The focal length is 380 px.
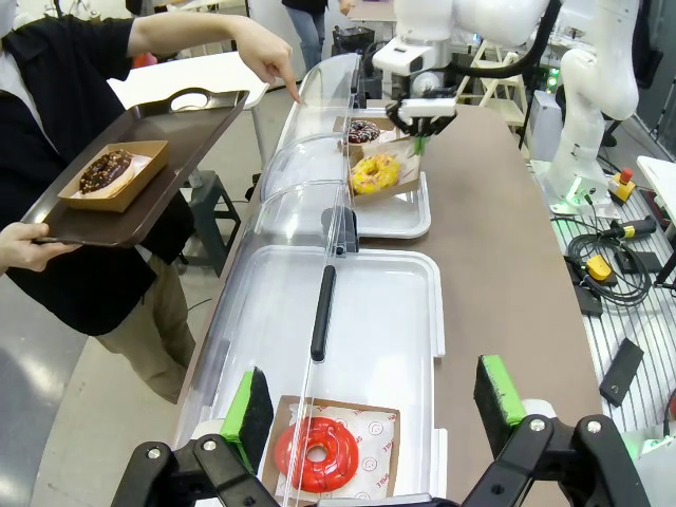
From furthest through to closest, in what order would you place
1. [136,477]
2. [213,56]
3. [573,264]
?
[213,56]
[573,264]
[136,477]

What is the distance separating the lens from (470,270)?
0.598 meters

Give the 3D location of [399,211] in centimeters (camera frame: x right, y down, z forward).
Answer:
(11.3, -8.5, 68.1)

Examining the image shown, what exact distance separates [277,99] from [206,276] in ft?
6.480

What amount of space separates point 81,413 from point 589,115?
2.044 metres

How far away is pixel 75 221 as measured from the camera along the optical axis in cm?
41.8

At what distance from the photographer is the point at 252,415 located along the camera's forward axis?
0.115 m

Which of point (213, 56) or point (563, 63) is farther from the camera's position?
point (213, 56)

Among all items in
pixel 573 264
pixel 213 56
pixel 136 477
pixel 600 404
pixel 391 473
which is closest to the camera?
pixel 136 477

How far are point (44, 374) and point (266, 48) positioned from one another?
5.823 ft

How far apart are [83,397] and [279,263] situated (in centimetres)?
136.4

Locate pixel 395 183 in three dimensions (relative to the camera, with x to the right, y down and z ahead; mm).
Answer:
(105, -136, 675)

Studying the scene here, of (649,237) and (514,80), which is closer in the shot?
(649,237)

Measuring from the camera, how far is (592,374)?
0.456 metres

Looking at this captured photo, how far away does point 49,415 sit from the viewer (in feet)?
4.122

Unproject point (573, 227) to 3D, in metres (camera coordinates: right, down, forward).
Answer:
(0.604, -0.080, 0.851)

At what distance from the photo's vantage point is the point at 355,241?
583 mm

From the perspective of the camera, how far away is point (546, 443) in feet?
0.270

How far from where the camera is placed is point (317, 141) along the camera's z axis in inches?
21.44

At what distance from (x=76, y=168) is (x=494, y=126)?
3.057 ft

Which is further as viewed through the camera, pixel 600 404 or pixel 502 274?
pixel 502 274

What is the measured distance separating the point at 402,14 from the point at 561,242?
65.7cm

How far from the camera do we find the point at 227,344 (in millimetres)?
506
